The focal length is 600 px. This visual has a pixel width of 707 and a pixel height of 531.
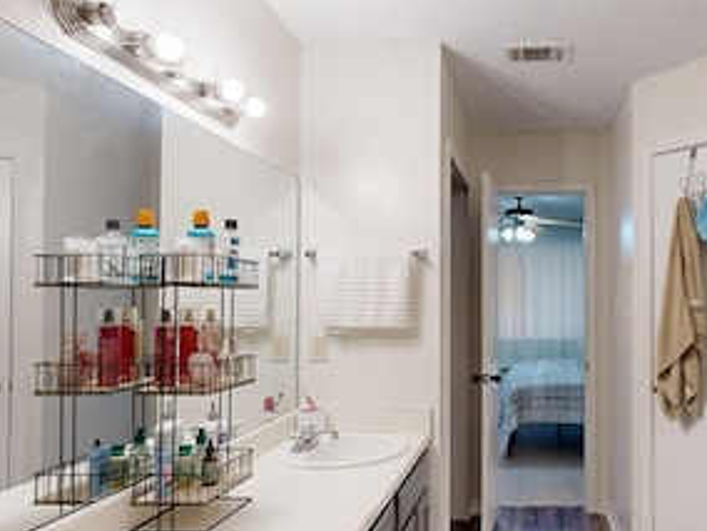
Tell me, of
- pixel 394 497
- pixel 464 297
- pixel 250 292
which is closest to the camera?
pixel 394 497

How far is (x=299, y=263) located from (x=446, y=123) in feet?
2.88

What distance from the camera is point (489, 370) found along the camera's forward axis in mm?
2994

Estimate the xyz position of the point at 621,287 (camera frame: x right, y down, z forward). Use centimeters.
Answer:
(146, 12, 301)

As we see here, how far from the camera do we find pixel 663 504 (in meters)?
2.48

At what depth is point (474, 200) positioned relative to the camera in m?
3.62

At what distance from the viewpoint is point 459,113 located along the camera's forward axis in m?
3.13

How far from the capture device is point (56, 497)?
1407mm

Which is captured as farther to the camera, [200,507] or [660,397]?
[660,397]

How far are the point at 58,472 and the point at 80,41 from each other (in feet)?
3.05

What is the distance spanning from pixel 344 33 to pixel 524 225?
260 cm

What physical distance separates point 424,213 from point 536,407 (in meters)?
2.96

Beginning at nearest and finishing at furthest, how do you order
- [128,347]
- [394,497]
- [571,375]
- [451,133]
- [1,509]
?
[1,509] → [128,347] → [394,497] → [451,133] → [571,375]

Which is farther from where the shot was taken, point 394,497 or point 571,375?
point 571,375

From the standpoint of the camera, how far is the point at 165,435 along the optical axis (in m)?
1.64

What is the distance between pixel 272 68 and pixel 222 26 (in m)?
0.35

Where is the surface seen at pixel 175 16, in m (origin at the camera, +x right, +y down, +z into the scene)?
(-0.44, -0.68, 1.87)

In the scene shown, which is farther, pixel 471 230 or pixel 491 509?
pixel 471 230

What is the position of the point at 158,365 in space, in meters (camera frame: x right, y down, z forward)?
(-0.44, 0.25, 1.64)

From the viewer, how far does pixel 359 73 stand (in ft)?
8.54

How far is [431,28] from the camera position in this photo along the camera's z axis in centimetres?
239

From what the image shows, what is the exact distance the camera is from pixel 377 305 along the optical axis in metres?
2.40

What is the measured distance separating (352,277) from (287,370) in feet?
1.45
